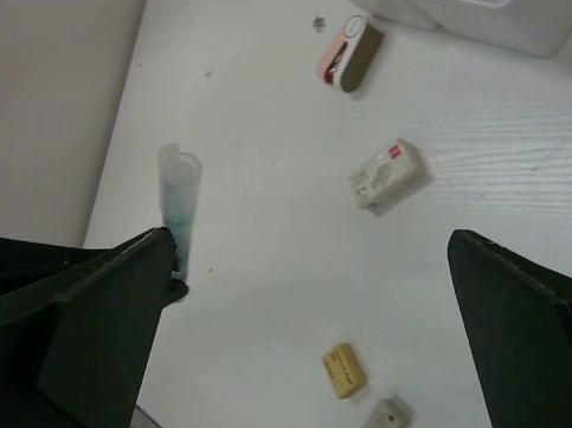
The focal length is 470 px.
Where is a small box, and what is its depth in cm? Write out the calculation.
Position in the image: (340, 362)
Opposite edges: (333, 348), (354, 393)
Span in the image = sqrt((354 - 333)^2 + (393 - 348)^2) = 50 px
Real span: about 3.3 cm
Distance from the camera = focal length * real span / span in the image = 470 * 3.3 / 50 = 31.0 cm
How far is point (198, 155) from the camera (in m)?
0.576
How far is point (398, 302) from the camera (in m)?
0.324
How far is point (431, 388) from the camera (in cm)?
29.1
